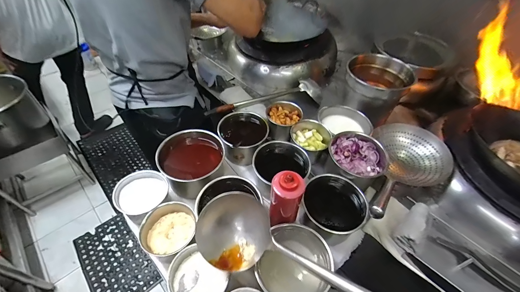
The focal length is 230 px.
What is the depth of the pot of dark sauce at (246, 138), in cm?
74.5
